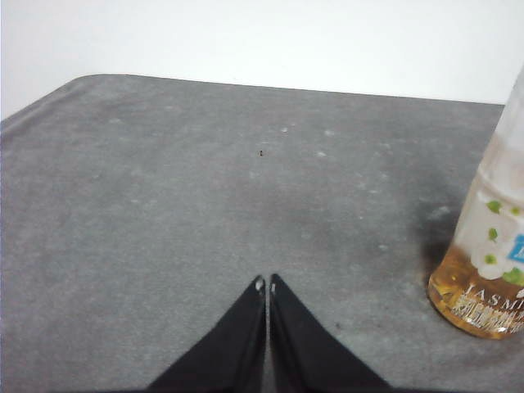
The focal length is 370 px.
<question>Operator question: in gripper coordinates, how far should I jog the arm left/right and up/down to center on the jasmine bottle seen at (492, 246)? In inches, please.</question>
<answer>4.8 inches right, 1.1 inches down</answer>
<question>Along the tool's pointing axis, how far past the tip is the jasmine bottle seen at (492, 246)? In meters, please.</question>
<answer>around 0.079 meters</answer>
